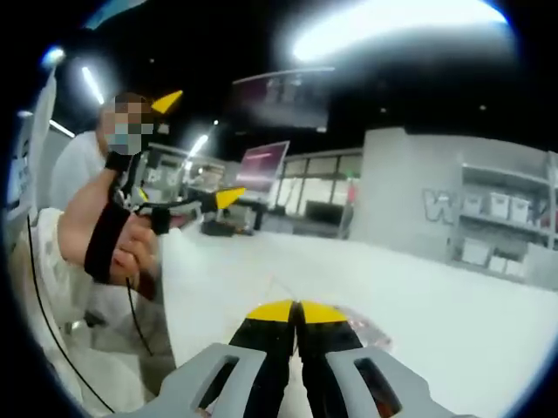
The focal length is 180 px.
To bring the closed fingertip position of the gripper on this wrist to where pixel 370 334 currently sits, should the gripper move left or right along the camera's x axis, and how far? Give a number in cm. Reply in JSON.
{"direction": "right", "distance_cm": 7.4}

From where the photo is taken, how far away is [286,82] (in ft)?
2.30

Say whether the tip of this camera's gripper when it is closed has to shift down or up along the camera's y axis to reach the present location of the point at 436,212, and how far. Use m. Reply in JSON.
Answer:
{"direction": "up", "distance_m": 0.113}

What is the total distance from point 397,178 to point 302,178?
8.214 ft

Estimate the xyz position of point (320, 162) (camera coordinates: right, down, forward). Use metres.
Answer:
(0.718, -1.301, 4.309)

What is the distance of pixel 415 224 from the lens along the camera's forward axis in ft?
7.45

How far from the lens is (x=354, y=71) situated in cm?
205.6

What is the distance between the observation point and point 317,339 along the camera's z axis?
0.07 m

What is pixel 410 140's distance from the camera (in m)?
2.43

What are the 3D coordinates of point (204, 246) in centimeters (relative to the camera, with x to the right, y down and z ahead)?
(-18.6, 6.5, 36.5)

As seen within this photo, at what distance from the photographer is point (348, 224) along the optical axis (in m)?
3.15

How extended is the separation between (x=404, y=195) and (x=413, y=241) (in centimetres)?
72.8

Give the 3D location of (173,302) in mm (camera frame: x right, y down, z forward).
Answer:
(-117, 87, 143)

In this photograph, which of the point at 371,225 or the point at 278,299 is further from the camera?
the point at 371,225

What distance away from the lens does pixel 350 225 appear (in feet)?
10.22

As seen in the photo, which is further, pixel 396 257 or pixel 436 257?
pixel 436 257

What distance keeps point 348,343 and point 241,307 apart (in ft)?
0.48

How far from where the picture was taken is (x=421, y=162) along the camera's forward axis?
2.29 metres

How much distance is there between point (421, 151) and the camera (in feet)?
7.50

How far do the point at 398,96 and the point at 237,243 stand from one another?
3376 millimetres

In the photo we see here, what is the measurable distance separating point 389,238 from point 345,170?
1823mm

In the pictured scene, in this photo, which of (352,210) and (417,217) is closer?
(417,217)

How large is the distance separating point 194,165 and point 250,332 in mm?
5316

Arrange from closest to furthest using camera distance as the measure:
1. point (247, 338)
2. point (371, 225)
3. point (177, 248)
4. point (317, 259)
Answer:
point (247, 338), point (177, 248), point (317, 259), point (371, 225)

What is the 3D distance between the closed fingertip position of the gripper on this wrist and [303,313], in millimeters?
38

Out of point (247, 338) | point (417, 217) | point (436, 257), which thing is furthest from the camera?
point (417, 217)

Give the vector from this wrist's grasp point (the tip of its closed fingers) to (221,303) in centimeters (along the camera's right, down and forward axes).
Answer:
(-8.7, 4.0, 4.8)
